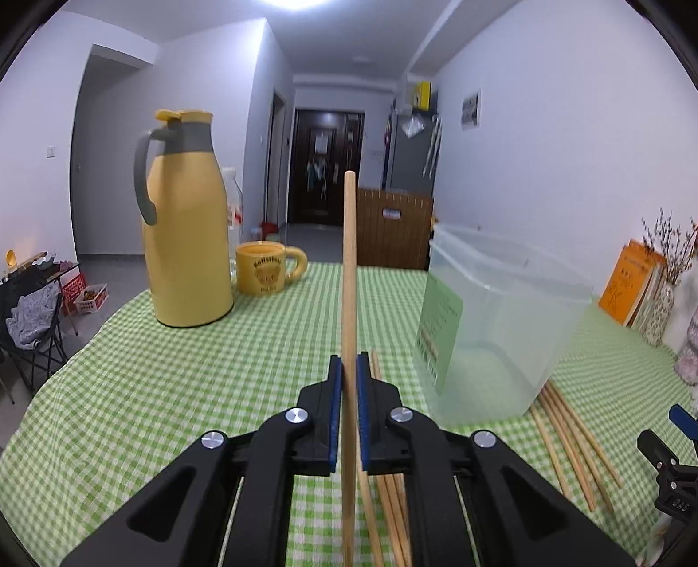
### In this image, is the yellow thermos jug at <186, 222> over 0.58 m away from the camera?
No

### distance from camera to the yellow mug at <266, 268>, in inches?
Approximately 18.4 in

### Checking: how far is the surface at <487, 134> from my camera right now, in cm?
Approximately 165.9 cm

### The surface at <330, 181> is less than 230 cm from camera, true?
No

